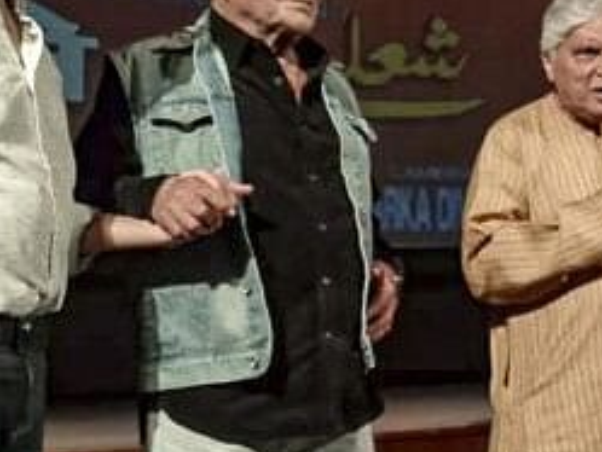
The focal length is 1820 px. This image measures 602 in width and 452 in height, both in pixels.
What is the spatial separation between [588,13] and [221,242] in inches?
29.6

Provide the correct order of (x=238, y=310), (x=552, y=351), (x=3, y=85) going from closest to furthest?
(x=3, y=85) < (x=238, y=310) < (x=552, y=351)

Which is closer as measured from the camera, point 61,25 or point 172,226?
point 172,226

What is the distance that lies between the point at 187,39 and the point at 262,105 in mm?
131

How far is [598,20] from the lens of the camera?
264 centimetres

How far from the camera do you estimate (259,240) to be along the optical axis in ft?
7.26

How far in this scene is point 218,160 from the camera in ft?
7.29

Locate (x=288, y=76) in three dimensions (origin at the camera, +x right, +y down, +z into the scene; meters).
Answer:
(-0.02, -0.19, 2.30)

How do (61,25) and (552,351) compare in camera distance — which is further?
(61,25)

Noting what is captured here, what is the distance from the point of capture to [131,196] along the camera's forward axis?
2216 millimetres

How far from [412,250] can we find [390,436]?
1025mm

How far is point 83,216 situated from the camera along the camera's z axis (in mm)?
2125

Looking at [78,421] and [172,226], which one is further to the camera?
[78,421]

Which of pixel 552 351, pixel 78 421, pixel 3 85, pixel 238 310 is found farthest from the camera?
pixel 78 421

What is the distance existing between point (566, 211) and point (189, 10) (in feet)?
4.66

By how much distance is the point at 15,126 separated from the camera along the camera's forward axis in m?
1.85

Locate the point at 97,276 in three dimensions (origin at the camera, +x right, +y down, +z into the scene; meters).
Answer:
(-0.43, 0.11, 3.87)

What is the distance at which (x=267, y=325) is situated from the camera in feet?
7.13

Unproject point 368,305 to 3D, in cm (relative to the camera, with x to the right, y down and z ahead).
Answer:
(9, 10, 232)

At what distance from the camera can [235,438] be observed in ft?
7.09

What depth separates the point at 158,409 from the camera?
87.5 inches

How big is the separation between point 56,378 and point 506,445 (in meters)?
1.42

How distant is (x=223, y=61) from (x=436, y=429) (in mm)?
1037
